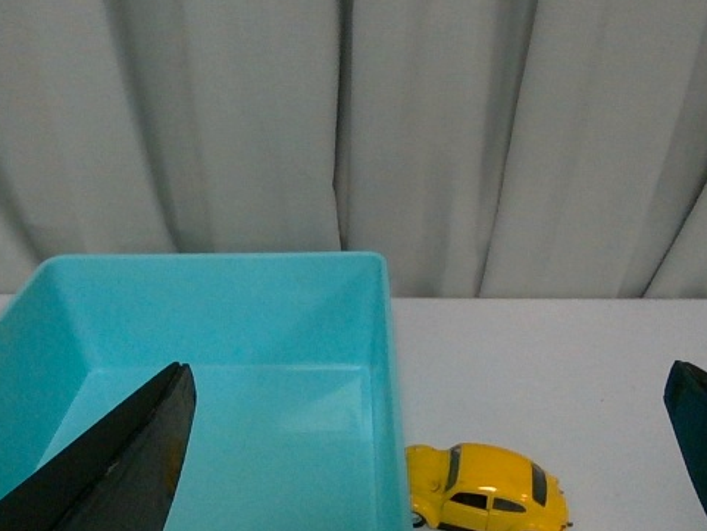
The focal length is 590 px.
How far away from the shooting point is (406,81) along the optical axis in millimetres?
414

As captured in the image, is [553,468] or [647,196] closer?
[553,468]

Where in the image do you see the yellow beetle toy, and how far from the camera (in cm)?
(487, 494), 32.8 cm

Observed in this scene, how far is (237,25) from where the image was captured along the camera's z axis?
0.39m

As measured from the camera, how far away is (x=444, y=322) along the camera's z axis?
0.51 m

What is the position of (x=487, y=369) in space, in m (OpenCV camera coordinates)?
(0.106, 0.082, 0.463)

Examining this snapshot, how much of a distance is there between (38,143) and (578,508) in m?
0.47

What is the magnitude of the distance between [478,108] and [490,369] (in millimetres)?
202

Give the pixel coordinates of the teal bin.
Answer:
(215, 268)

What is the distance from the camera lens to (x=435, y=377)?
0.46 m

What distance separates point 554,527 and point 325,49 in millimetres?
330

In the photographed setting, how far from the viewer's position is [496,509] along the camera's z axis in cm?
33.0

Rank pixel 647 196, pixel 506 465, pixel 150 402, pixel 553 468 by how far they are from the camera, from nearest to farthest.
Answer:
pixel 150 402 < pixel 506 465 < pixel 553 468 < pixel 647 196

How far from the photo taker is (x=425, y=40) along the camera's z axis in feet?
1.30

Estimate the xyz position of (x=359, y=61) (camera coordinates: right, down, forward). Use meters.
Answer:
(0.004, -0.143, 0.404)

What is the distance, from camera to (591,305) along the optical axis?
1.741ft

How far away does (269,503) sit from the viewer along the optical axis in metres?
0.36

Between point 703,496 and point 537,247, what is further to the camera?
point 537,247

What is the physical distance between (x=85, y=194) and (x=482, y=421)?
13.78 inches
